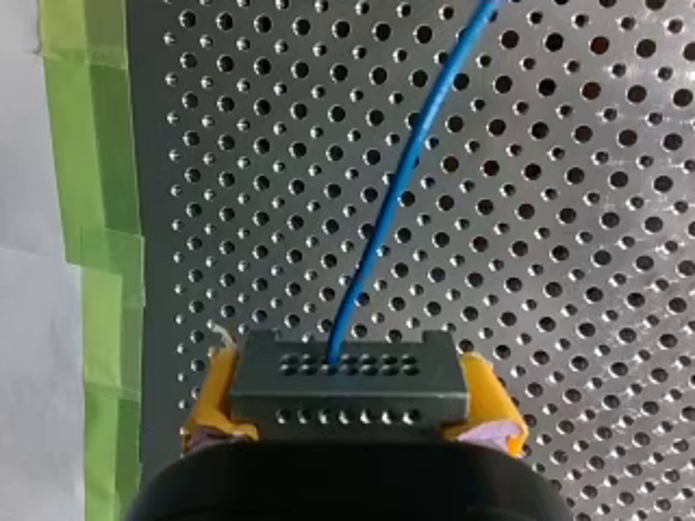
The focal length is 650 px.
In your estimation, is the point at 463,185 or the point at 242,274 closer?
the point at 463,185

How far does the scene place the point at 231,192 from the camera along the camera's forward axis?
0.36 m

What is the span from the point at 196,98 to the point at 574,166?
0.646 feet

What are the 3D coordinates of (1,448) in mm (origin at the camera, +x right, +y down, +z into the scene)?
(-254, 138, 474)

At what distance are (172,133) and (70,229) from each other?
93mm

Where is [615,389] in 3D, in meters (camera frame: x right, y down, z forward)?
(0.145, 0.070, 0.355)

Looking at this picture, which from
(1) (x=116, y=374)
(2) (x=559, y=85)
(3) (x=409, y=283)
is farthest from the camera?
(1) (x=116, y=374)

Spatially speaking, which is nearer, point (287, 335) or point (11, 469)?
point (287, 335)

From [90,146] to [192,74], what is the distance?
0.08 metres

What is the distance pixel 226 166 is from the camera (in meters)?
0.36

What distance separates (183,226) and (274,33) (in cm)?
11.9

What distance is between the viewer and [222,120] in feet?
1.15

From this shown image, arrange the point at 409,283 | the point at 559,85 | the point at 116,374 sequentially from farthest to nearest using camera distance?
the point at 116,374
the point at 409,283
the point at 559,85

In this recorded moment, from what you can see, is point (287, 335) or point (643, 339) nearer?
point (643, 339)

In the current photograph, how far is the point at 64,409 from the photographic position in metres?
0.44

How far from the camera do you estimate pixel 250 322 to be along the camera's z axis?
0.39 metres

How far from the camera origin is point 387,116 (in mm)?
333

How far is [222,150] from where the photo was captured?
1.169 feet

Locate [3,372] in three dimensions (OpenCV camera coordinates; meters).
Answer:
(-0.237, 0.077, 0.448)

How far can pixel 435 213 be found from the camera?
1.128 ft

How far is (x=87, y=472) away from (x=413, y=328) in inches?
10.15

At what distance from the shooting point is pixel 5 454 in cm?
47.5

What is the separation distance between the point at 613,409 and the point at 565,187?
12.8 cm
